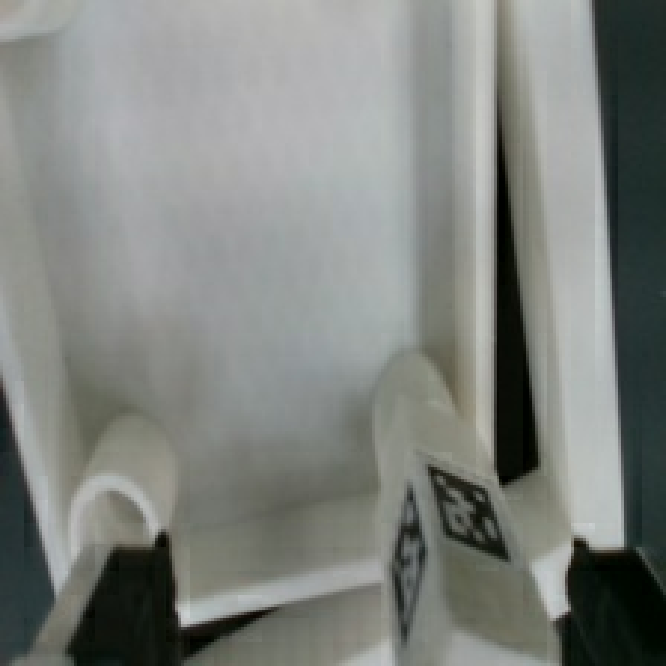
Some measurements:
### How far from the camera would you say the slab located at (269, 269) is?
approximately 179 millimeters

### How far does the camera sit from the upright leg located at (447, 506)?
approximately 136 millimeters

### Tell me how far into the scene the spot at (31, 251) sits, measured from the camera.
approximately 167 millimeters

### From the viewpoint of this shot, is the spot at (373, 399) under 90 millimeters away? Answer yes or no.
no

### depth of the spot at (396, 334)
approximately 188 millimeters

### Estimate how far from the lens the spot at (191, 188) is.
approximately 170 millimeters

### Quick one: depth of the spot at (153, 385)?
approximately 185 millimeters

